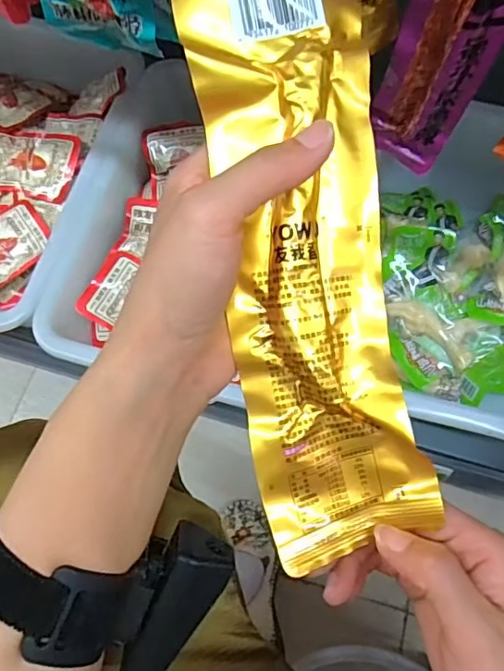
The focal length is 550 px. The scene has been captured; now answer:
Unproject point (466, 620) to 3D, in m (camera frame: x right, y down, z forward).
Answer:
(0.086, 0.114, 0.216)

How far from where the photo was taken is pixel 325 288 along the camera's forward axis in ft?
0.749

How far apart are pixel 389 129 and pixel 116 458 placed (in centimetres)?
37.1

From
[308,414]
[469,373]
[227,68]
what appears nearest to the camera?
[227,68]

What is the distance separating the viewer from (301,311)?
8.72 inches

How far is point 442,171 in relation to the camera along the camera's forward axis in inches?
28.76

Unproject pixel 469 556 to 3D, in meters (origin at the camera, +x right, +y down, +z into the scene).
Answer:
(0.095, 0.096, 0.235)

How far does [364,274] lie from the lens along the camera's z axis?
23.4 centimetres

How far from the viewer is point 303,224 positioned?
8.59 inches

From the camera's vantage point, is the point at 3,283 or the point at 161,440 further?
the point at 3,283

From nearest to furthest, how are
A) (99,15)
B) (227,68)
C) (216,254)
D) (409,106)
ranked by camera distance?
(216,254) → (227,68) → (99,15) → (409,106)

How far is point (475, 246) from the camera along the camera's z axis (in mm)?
644

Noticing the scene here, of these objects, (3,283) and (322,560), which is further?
(3,283)

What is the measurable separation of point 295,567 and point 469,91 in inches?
13.86

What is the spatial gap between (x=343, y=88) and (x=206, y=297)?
0.104 metres

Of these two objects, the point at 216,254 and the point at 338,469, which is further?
the point at 338,469

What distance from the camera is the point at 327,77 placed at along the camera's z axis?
215 millimetres

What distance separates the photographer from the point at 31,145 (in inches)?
25.77

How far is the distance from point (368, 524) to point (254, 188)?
0.520 feet

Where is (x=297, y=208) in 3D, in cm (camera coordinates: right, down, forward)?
(1.8, -5.1, 21.6)

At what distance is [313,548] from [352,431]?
0.055 metres

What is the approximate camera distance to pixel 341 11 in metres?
0.218

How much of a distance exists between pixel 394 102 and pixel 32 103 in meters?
0.470
